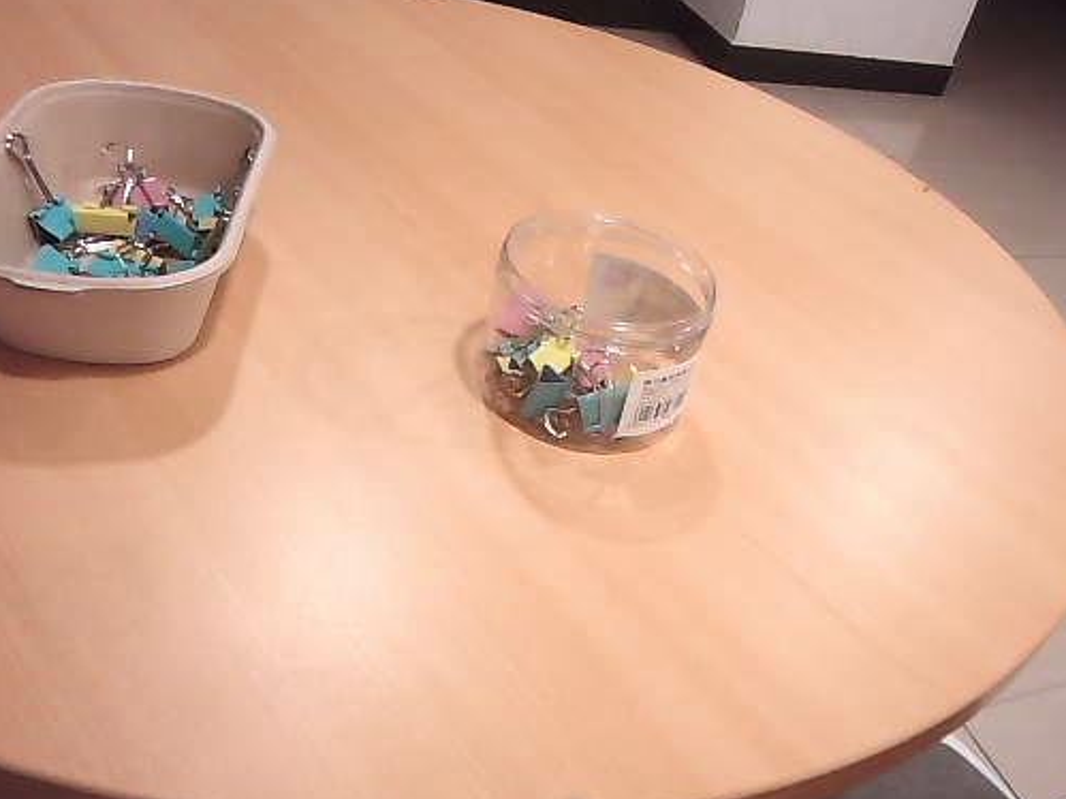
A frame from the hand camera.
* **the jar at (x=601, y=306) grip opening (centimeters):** 9.4
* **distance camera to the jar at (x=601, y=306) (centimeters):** 45.2
